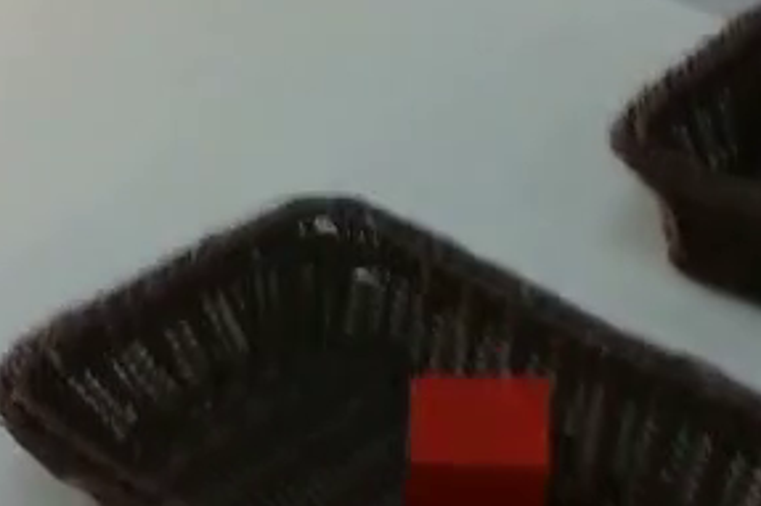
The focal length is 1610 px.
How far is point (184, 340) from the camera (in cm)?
63.8
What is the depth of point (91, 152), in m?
0.826
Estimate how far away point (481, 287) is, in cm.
63.5
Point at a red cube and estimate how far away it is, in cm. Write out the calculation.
Location: (478, 480)
Edge pixels: (410, 467), (547, 474)
Apparent size = √((547 - 410)² + (474 - 467)²) = 137 px
True size ≈ 4.7 cm
Distance from the camera = focal length · true size / apparent size = 1610 · 4.7 / 137 = 55.2 cm
